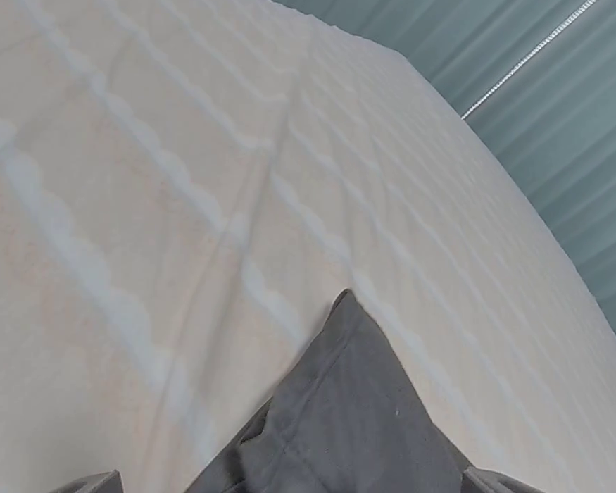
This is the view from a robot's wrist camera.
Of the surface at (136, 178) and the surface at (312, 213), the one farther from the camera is the surface at (312, 213).
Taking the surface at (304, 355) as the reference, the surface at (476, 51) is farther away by 1113 mm.
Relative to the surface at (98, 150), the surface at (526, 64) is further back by 1046 mm.
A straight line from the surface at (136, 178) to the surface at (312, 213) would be 123 mm long.
